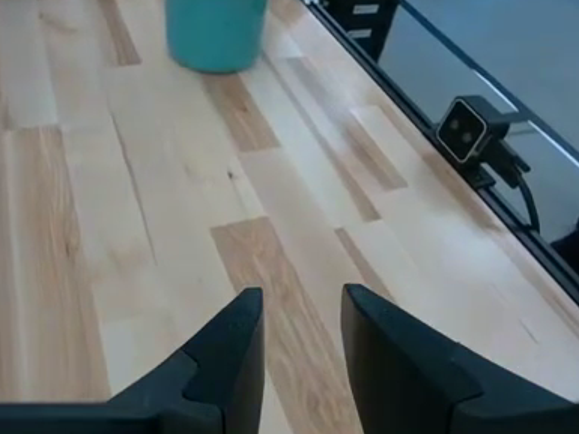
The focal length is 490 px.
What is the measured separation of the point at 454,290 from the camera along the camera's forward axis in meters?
0.351

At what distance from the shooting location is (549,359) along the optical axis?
0.326 m

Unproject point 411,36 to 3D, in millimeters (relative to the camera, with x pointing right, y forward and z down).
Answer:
(601, 2481, -900)

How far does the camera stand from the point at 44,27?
49.8 cm

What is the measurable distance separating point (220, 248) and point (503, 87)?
217.8 centimetres

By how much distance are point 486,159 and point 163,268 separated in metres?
0.281

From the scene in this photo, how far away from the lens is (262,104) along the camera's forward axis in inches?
18.36

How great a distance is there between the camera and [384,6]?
2.637 ft

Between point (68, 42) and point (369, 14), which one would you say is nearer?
point (68, 42)

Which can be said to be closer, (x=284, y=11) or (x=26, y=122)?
(x=26, y=122)

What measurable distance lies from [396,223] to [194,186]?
16.0 centimetres

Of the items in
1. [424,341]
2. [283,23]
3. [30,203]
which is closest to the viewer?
[424,341]

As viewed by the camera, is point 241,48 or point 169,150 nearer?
point 169,150

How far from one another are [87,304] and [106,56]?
293mm

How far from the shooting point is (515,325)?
340 millimetres

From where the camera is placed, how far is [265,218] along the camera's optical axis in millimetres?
367

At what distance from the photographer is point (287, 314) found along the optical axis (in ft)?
1.026

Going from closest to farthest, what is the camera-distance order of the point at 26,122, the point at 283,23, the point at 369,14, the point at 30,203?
1. the point at 30,203
2. the point at 26,122
3. the point at 283,23
4. the point at 369,14

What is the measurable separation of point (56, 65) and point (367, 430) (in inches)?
18.72

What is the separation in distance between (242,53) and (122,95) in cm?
12.5

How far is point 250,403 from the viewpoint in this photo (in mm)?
78

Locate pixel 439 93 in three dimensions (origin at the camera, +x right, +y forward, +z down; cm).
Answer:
(63.8, 213.9, -52.8)

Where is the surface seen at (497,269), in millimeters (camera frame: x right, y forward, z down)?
(153, 372, 39)
